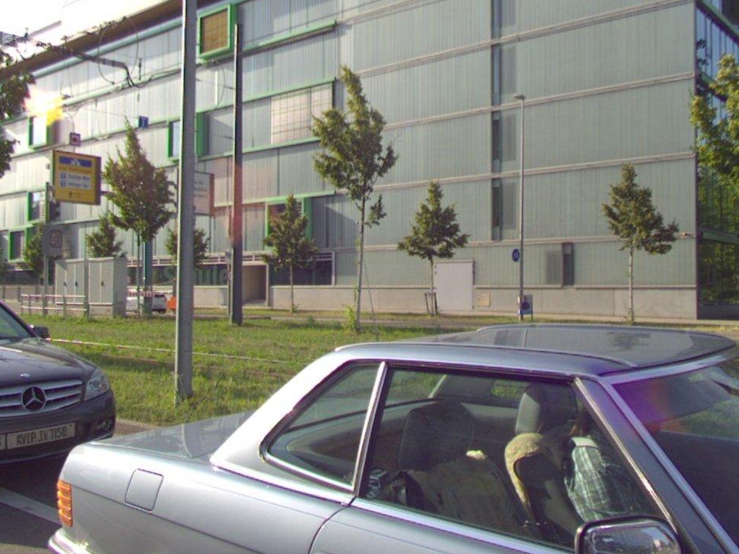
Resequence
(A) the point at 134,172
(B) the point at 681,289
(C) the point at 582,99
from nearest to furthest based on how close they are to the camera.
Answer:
(A) the point at 134,172 → (B) the point at 681,289 → (C) the point at 582,99

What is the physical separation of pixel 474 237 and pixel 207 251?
18660 millimetres

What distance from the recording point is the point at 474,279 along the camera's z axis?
42777 mm

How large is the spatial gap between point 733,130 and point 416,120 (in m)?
32.5

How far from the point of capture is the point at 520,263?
117 feet

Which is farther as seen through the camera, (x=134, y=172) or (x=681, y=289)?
(x=681, y=289)

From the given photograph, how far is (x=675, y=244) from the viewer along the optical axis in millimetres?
36369

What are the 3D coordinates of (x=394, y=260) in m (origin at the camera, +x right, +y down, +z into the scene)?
(1.48, -1.00, 46.34)

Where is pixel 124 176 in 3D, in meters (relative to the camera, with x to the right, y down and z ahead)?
(-8.33, -3.33, 25.70)

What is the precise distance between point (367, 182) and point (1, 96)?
9.14m

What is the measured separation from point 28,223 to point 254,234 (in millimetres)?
31892

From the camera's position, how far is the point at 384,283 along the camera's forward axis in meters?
46.8

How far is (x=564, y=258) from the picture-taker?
3972cm

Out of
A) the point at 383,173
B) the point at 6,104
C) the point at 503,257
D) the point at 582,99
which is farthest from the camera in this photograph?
the point at 503,257

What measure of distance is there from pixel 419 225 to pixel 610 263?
31.0ft

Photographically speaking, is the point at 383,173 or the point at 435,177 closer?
the point at 383,173

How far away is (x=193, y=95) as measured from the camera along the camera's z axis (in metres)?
8.03

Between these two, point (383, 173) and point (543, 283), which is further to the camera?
point (543, 283)

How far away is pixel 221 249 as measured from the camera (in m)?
56.1

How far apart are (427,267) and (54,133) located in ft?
147

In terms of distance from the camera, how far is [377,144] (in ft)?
65.8

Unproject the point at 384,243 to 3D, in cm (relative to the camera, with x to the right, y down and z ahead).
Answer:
(86, -200, 4672)

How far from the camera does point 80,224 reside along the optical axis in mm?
67924
